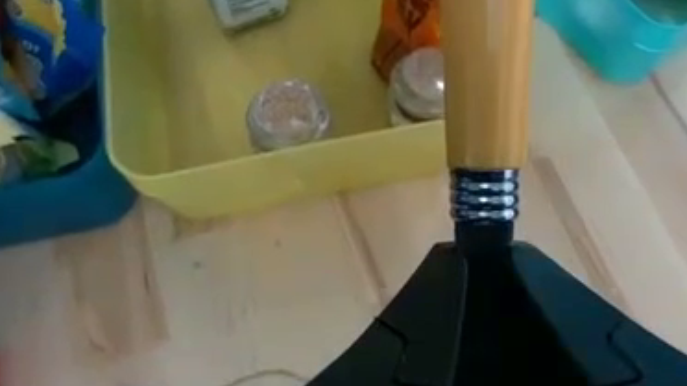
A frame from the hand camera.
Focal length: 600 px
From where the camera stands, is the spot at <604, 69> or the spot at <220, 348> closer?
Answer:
The spot at <220, 348>
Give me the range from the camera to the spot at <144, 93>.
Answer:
Roughly 34.3 cm
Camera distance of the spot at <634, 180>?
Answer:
Roughly 32.9 cm
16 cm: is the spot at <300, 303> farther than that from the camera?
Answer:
Yep
